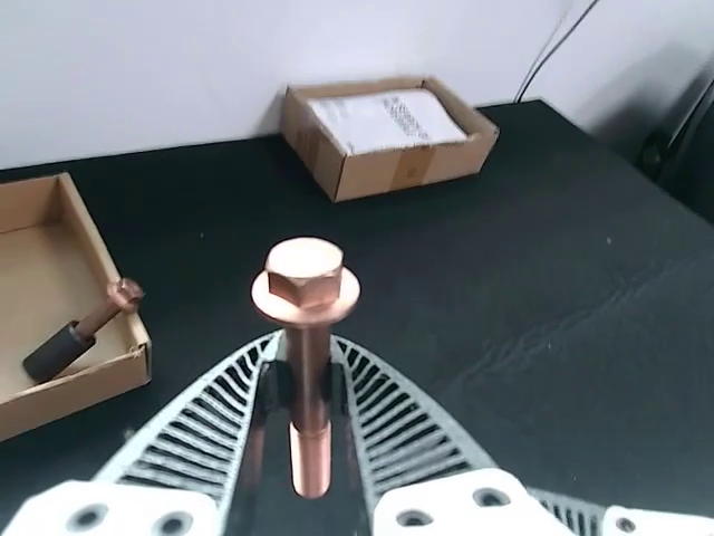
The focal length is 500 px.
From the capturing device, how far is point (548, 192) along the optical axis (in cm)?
54.2

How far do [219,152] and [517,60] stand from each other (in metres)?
0.394

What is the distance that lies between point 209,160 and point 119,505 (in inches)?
15.86

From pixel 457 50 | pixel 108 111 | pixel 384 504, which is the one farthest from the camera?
pixel 457 50

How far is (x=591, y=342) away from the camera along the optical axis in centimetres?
40.0

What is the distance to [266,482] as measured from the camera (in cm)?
26.7

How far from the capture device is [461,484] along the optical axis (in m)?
0.073

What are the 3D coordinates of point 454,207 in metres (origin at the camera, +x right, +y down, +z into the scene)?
(0.094, -0.057, 0.481)

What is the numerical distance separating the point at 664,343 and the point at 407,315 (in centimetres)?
22.6

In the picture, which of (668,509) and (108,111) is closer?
(668,509)

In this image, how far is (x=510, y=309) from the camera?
0.404 metres

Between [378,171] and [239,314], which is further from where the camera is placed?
[378,171]

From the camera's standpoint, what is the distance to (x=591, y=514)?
0.140m

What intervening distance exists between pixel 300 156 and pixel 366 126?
68mm

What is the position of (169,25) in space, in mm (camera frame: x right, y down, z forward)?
(-137, -177, 372)

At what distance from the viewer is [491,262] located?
43.7cm

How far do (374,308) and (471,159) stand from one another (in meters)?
0.217

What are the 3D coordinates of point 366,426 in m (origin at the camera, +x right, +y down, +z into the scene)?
(0.002, 0.028, 0.089)

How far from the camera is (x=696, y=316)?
456 millimetres

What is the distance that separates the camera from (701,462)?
0.346 meters

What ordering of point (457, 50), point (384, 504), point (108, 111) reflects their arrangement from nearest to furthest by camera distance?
1. point (384, 504)
2. point (108, 111)
3. point (457, 50)

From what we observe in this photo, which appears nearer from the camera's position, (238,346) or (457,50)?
(238,346)

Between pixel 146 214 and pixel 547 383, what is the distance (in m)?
0.318
